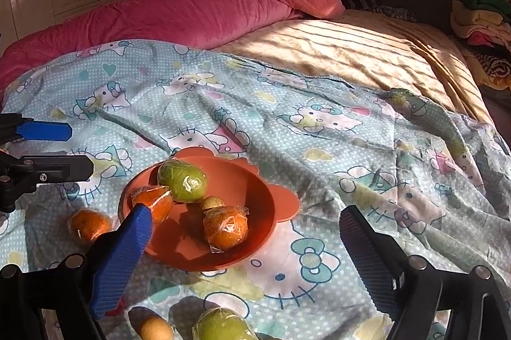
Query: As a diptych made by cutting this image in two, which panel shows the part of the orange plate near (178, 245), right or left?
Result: left
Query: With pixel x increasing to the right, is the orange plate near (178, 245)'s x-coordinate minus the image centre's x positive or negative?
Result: negative
